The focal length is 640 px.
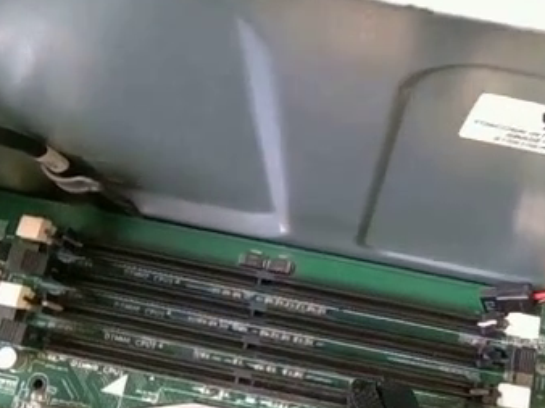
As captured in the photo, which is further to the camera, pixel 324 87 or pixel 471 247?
pixel 471 247

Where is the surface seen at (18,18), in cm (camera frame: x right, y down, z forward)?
(-4.4, -3.2, 11.4)

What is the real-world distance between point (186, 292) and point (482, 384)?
0.313 feet

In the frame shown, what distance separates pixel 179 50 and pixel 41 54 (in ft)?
0.109

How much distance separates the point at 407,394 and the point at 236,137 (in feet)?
0.224

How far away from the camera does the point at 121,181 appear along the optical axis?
0.662 feet

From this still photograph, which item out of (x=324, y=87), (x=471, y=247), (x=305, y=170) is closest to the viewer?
(x=324, y=87)

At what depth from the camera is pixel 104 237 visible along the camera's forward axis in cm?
21.3

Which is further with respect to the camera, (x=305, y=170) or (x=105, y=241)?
(x=105, y=241)

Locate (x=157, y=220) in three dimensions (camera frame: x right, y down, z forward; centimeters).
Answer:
(-3.8, 0.6, 21.8)

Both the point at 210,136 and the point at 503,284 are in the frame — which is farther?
the point at 503,284

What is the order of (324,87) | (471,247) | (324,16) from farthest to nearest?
(471,247) > (324,87) > (324,16)

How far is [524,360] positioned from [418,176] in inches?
3.17

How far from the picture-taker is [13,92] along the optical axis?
0.151 m

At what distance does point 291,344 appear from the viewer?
0.197 m

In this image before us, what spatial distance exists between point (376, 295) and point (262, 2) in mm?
133

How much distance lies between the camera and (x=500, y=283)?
0.192 m

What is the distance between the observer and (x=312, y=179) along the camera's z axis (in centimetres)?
14.9

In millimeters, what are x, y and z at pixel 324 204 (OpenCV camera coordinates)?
(14, 0, 164)

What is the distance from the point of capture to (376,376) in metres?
0.192

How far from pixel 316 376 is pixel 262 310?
2.6 centimetres

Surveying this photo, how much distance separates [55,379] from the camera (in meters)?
0.201

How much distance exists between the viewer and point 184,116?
0.457 feet
